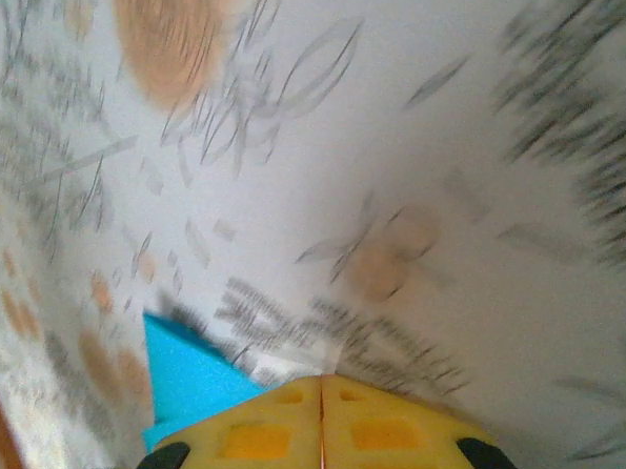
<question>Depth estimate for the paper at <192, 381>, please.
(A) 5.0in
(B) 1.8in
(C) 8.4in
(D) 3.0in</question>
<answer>A</answer>
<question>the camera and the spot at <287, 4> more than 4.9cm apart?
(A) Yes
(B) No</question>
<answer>A</answer>
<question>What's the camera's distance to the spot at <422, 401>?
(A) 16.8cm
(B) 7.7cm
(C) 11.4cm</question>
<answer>B</answer>
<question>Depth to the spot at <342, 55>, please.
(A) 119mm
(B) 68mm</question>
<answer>B</answer>
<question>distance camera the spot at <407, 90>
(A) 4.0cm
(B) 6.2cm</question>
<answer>B</answer>
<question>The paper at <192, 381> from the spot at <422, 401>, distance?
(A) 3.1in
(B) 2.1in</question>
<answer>A</answer>
